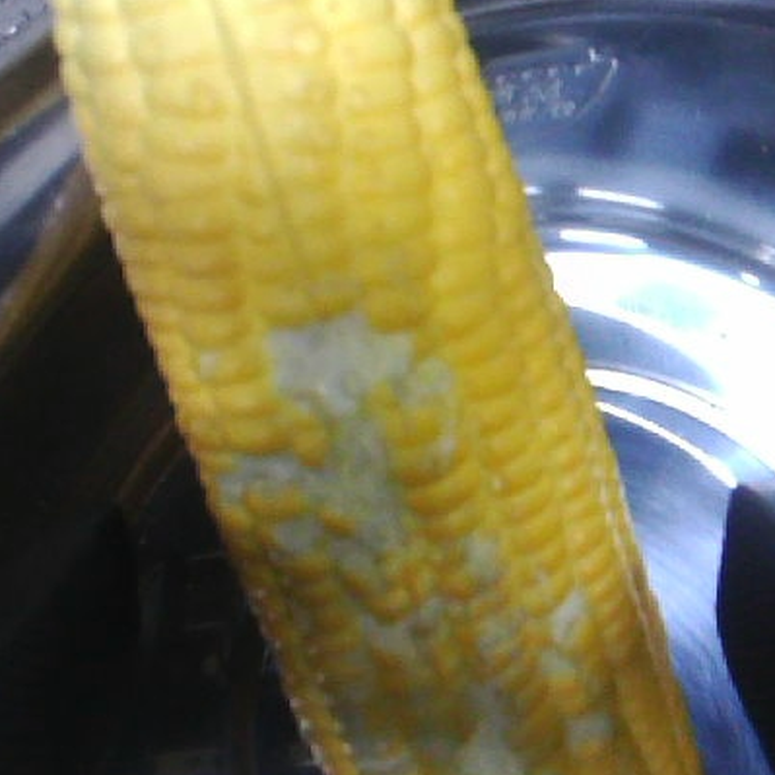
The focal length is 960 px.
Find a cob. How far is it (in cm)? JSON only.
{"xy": [356, 319], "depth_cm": 8.7}
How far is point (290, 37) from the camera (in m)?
0.083
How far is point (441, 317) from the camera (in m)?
0.089
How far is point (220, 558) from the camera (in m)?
0.155
